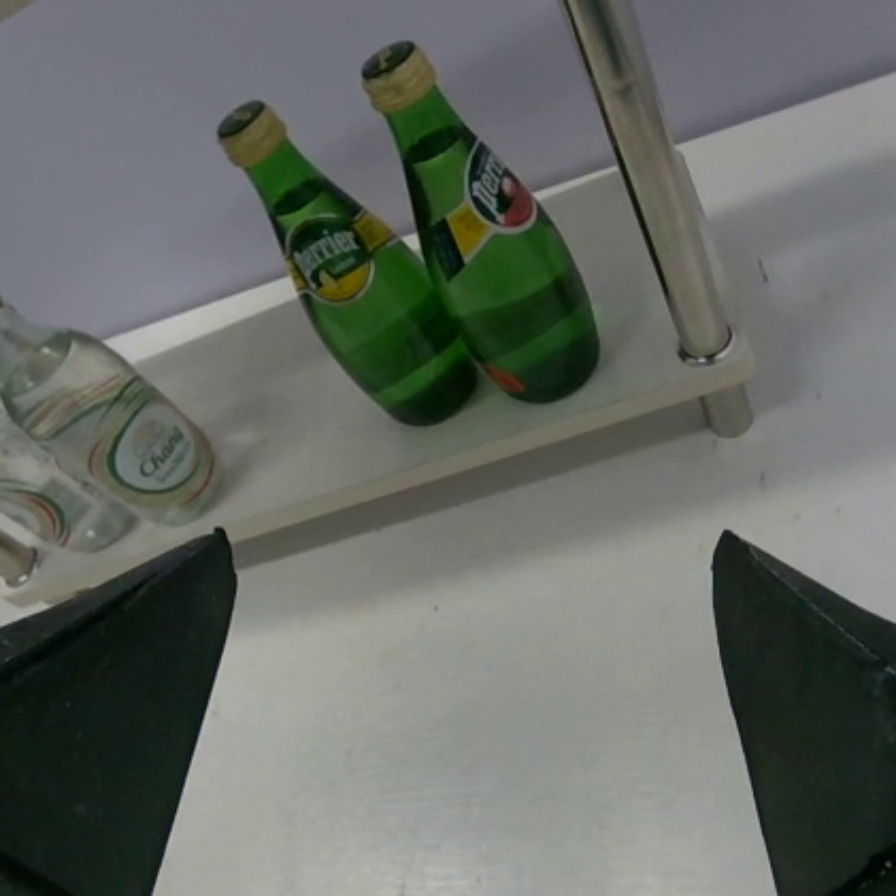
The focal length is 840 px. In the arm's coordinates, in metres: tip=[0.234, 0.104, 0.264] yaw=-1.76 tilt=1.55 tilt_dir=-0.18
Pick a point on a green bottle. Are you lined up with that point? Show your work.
Green bottle: pixel (496, 258)
Where the gripper would land, going straight down: (755, 871)
Offset right in the picture ≈ -0.043 m
Offset up in the picture ≈ 0.225 m
Picture right, in the arm's axes = (cos(yaw), sin(yaw)) = (cos(-1.76), sin(-1.76)) = (-0.188, -0.982)
Picture up, in the arm's axes = (-sin(yaw), cos(yaw)) = (0.982, -0.188)
Move = offset right * picture right + offset up * picture up = -0.043 * (-0.188, -0.982) + 0.225 * (0.982, -0.188) = (0.229, 0.000) m
Goal = tip + move = (0.234, 0.104) + (0.229, 0.000) = (0.463, 0.104) m
Distance to move = sqrt(0.229^2 + 0.000^2) = 0.229 m
Lined up (within 0.02 m)? 0.229 >= 0.02, so no
